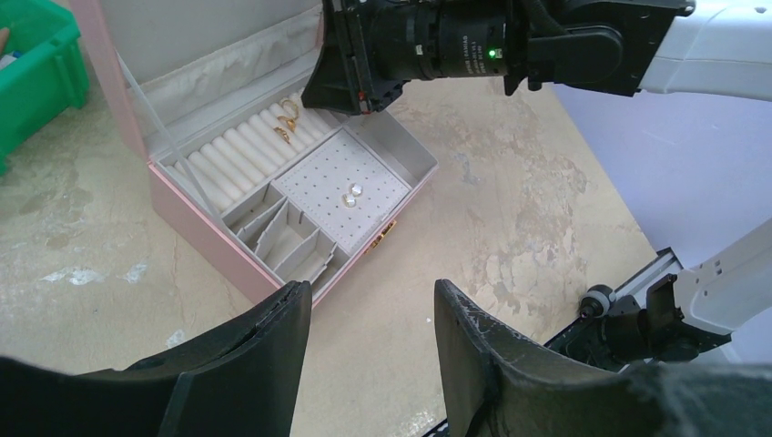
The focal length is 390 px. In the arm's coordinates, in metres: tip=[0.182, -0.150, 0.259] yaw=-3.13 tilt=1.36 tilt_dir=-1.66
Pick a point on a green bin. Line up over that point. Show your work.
Green bin: at (44, 81)
Where the gripper would land: (260, 373)
Offset right in the image: about -0.212 m
Offset up in the image: about 0.201 m
Image right, in the arm's axes = (cos(yaw), sin(yaw)) = (cos(-3.13), sin(-3.13)) = (-1.000, -0.012)
Image up, in the arm's axes = (-sin(yaw), cos(yaw)) = (0.012, -1.000)
Move = offset right * image right + offset up * image up = -0.212 * (-1.000, -0.012) + 0.201 * (0.012, -1.000) = (0.214, -0.198) m
Goal = tip + move = (0.182, -0.150) + (0.214, -0.198) = (0.396, -0.348) m
Distance to move = sqrt(0.214^2 + (-0.198)^2) = 0.292 m
Lined up before the move (within 0.02 m)? 0.292 >= 0.02, so no
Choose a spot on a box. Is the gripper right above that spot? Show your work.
Box: at (216, 58)
Where the gripper would land: (260, 373)
Offset right in the image: about -0.090 m
Offset up in the image: about 0.217 m
Image right, in the arm's axes = (cos(yaw), sin(yaw)) = (cos(-3.13), sin(-3.13)) = (-1.000, -0.012)
Image up, in the arm's axes = (-sin(yaw), cos(yaw)) = (0.012, -1.000)
Move = offset right * image right + offset up * image up = -0.090 * (-1.000, -0.012) + 0.217 * (0.012, -1.000) = (0.093, -0.216) m
Goal = tip + move = (0.182, -0.150) + (0.093, -0.216) = (0.275, -0.366) m
Distance to move = sqrt(0.093^2 + (-0.216)^2) = 0.235 m
Lined up (within 0.02 m)? 0.235 >= 0.02, so no
